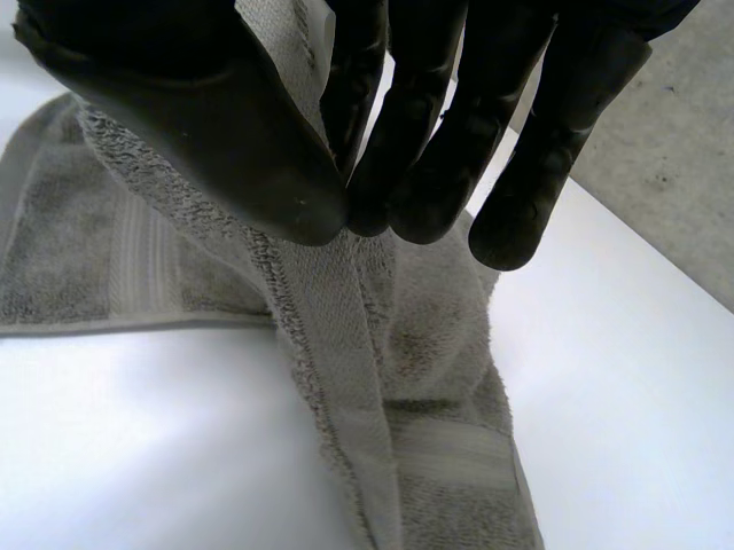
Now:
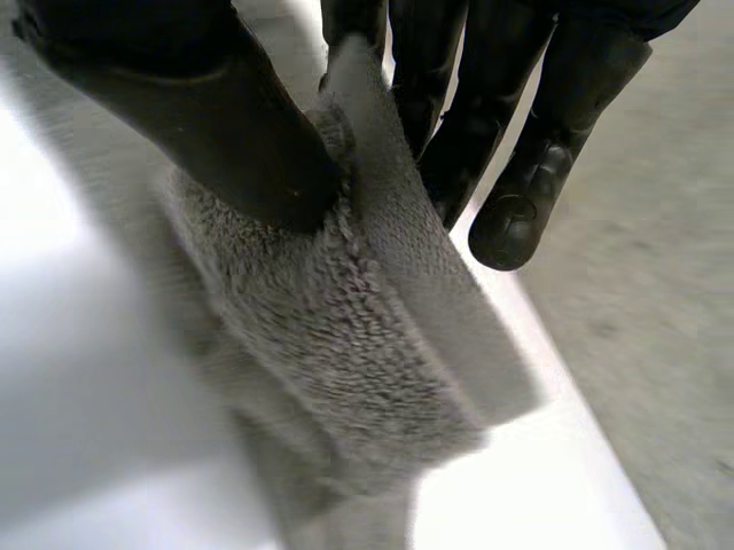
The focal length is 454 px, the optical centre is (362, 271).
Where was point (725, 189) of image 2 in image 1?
out of view
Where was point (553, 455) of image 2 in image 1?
[622, 310]
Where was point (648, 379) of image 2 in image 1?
[720, 214]
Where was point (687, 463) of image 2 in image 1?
out of view
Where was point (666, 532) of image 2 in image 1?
out of view
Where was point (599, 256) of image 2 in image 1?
[631, 116]
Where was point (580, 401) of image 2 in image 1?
[658, 257]
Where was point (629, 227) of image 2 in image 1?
[650, 77]
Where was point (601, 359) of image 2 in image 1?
[666, 211]
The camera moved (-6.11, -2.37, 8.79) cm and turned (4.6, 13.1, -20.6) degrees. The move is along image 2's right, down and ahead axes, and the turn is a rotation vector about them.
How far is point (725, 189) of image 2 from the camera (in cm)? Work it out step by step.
Same point in image 1: out of view, so can't triangulate
Estimated depth ≈ 54.9 cm
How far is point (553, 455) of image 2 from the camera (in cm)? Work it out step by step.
Same point in image 1: (622, 310)
Lens distortion: small
With the camera's turn undone = (622, 310) rotated by (-4.6, -13.1, 20.6) degrees = (470, 406)
Shift in x = 470 - 553 = -83 px
Pixels from centre = 470 - 362 = 108 px
Depth = (focal length * move right - pixels from centre * move ahead) / shift = (454 * (-6.11) - 108 * 8.79) / (-83) = (-2773.94 - 949.32) / (-83) = -3723.26 / (-83) = 44.9 cm
